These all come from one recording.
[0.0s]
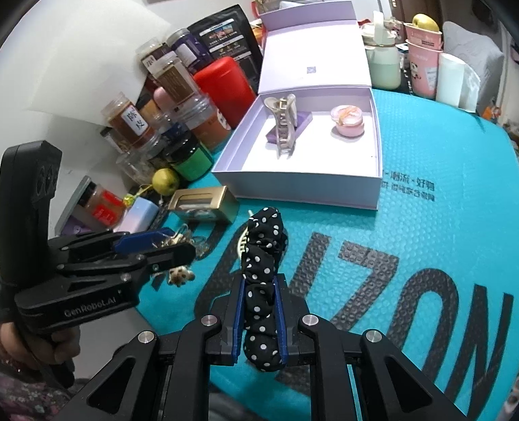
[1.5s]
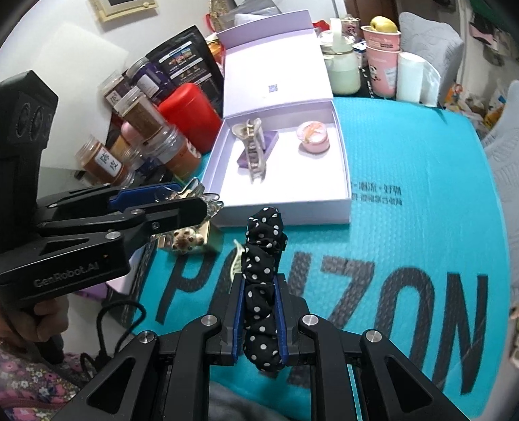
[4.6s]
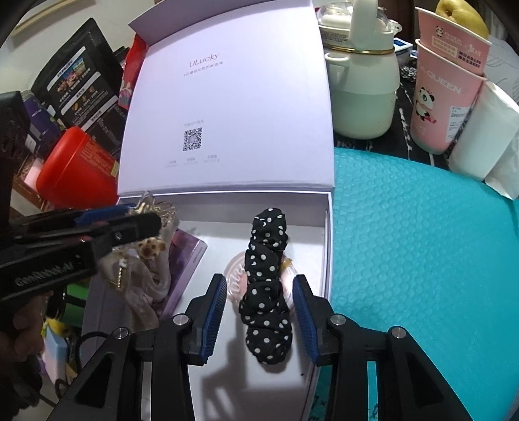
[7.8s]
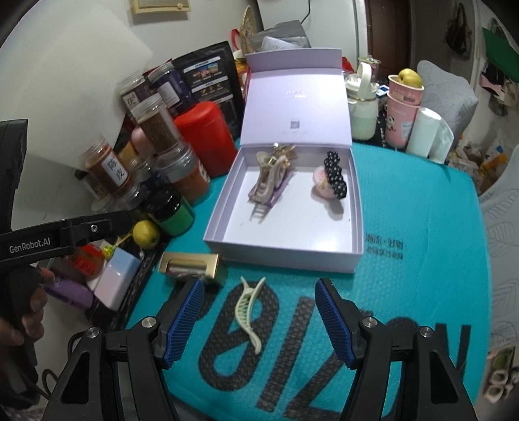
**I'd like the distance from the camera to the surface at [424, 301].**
roughly 218 mm

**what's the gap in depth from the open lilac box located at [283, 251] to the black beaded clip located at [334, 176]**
roughly 54 mm

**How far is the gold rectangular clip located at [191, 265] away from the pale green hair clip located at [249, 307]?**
roughly 103 mm

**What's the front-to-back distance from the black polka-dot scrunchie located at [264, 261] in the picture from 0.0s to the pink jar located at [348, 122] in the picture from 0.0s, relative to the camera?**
roughly 172 mm

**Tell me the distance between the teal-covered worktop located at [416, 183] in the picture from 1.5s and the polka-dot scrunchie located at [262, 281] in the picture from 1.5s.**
roughly 301 mm

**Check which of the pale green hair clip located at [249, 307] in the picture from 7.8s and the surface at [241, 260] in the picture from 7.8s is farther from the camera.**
the surface at [241, 260] in the picture from 7.8s

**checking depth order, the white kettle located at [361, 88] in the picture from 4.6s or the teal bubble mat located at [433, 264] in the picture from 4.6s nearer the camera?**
the teal bubble mat

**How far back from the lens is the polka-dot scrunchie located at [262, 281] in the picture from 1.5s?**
roughly 108 mm

